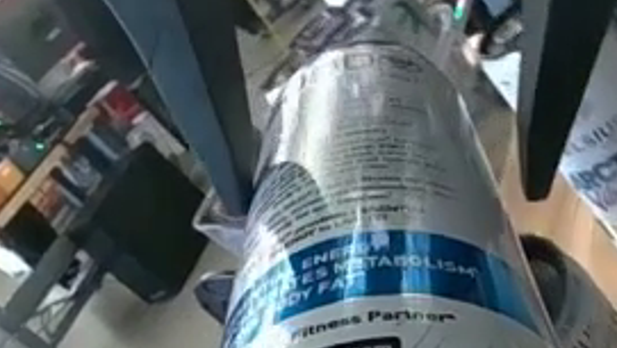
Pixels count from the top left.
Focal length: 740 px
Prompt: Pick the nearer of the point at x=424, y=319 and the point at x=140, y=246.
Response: The point at x=424, y=319

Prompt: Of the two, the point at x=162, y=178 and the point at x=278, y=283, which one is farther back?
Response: The point at x=162, y=178

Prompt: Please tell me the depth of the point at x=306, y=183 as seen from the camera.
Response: Approx. 10.7 cm

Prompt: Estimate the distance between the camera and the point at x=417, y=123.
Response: Approx. 11.7 cm

